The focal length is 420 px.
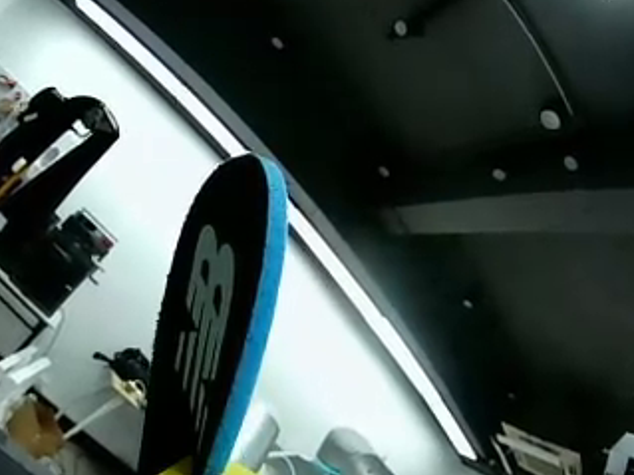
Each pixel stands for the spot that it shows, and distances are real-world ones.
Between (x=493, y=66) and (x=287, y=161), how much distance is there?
1697 millimetres

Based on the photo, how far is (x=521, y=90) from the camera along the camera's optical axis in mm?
1970

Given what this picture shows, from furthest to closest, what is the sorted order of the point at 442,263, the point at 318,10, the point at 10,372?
1. the point at 442,263
2. the point at 318,10
3. the point at 10,372

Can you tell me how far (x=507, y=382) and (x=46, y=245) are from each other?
4485mm

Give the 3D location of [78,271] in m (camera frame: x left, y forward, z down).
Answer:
(1.514, 2.375, 0.189)

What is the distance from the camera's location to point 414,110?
2695 millimetres

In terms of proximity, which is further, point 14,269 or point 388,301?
point 388,301

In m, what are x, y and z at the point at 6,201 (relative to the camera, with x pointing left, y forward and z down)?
(1.645, 1.826, -0.255)

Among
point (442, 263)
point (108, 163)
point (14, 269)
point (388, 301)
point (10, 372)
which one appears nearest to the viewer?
point (10, 372)

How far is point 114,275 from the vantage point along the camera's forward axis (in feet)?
9.24

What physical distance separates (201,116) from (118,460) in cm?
278.9

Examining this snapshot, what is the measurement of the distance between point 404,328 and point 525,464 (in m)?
1.84

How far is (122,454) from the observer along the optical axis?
2.74 metres

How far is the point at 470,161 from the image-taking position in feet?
8.67

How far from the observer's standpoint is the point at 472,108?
2.33 metres

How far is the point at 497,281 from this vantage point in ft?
10.89

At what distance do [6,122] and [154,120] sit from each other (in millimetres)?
1191

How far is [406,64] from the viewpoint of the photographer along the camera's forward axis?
2.45 meters

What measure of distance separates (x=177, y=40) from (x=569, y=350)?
12.854 feet

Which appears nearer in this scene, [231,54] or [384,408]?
[231,54]

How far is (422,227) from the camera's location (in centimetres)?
306.5

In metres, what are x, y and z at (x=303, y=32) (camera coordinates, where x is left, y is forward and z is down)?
(0.023, 2.824, -1.493)
